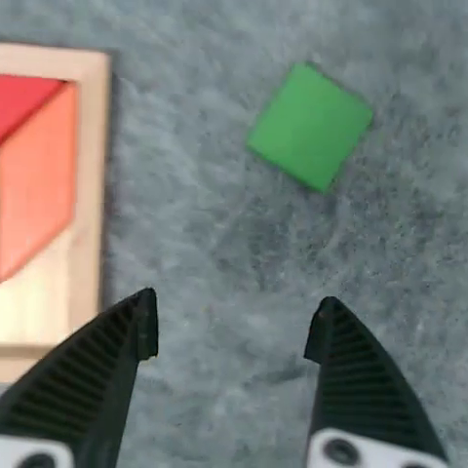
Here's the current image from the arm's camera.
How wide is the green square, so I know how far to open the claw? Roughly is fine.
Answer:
36 mm
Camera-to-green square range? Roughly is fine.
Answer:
165 mm
